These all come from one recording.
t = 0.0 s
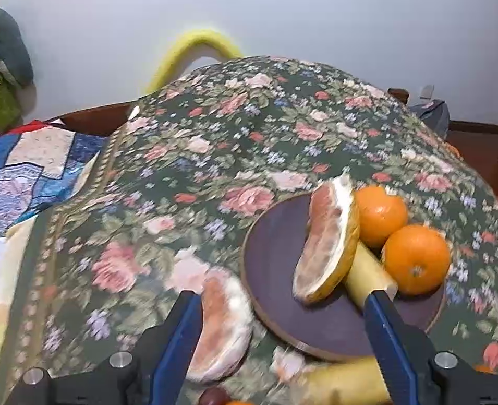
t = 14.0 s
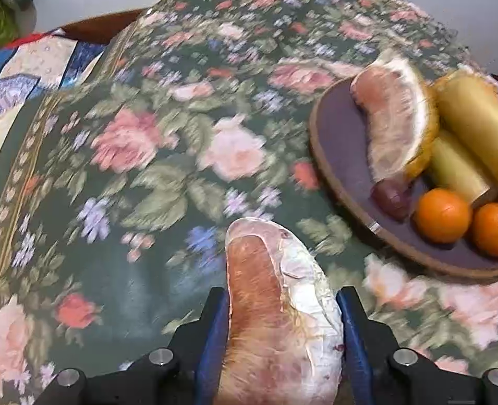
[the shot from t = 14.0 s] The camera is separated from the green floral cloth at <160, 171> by 181 millimeters.
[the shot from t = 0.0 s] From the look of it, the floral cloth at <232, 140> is 485 millimeters from the camera.
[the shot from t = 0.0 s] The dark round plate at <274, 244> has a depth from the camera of 305 millimeters.
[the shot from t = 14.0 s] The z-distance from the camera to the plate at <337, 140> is 201 millimeters.
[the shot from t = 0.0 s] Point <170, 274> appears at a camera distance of 280 millimeters.
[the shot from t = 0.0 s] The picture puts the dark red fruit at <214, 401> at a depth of 187 millimeters.
